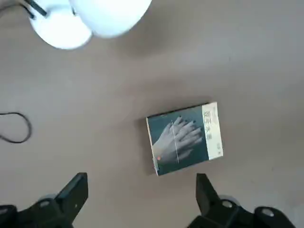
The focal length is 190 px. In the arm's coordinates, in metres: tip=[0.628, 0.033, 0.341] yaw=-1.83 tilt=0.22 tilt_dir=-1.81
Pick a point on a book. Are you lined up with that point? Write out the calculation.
Book: pixel (184, 138)
Going straight down, the gripper lands at: (124, 120)
Offset right in the image ≈ 0.161 m
Offset up in the image ≈ -0.054 m
Image right, in the arm's axes = (cos(yaw), sin(yaw)) = (cos(-1.83), sin(-1.83)) = (-0.256, -0.967)
Image up, in the arm's axes = (-sin(yaw), cos(yaw)) = (0.967, -0.256)
Move = offset right × image right + offset up × image up = 0.161 × (-0.256, -0.967) + (-0.054) × (0.967, -0.256) = (-0.093, -0.142) m
Goal = tip + move = (0.628, 0.033) + (-0.093, -0.142) = (0.535, -0.109) m
Length of the move = √((-0.093)² + (-0.142)²) = 0.170 m
Lined up (within 0.02 m)? 0.170 ≥ 0.02, so no
